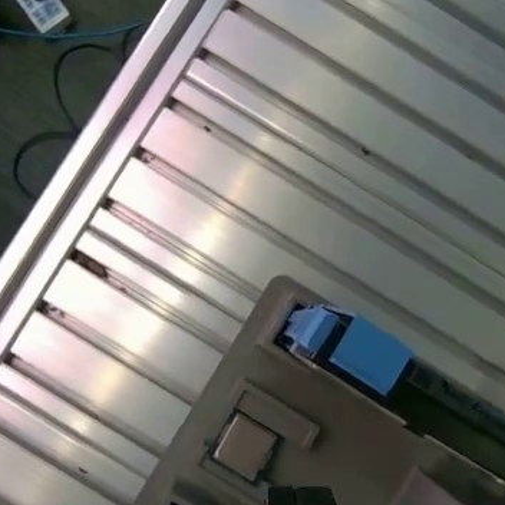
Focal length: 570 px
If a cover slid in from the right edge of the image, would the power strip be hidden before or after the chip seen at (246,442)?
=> after
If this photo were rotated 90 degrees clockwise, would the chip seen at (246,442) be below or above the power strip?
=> below
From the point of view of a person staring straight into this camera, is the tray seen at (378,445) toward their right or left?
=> left
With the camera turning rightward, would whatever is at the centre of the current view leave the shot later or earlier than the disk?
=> earlier
